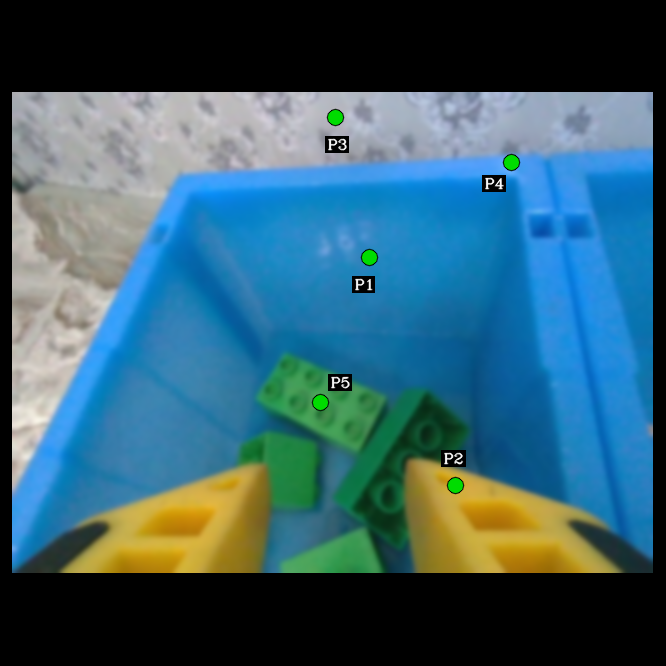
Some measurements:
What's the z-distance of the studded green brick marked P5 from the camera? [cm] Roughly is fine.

20 cm

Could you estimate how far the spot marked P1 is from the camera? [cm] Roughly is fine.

18 cm

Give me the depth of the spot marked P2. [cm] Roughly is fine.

8 cm

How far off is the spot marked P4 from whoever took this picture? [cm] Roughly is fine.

14 cm

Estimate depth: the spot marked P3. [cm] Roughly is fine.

24 cm

